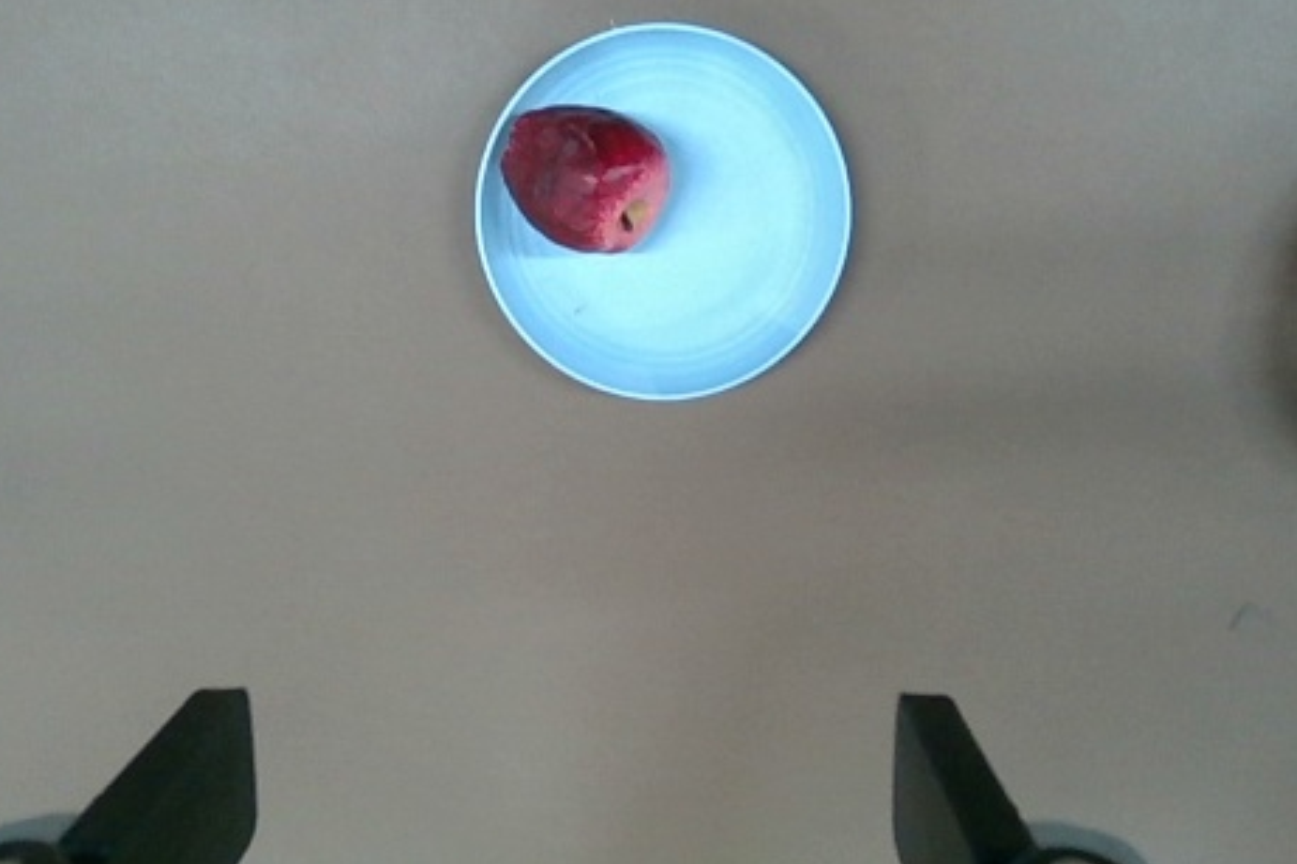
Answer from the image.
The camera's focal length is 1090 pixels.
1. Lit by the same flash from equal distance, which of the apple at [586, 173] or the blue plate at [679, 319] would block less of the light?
The apple
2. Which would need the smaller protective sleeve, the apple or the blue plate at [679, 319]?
The apple
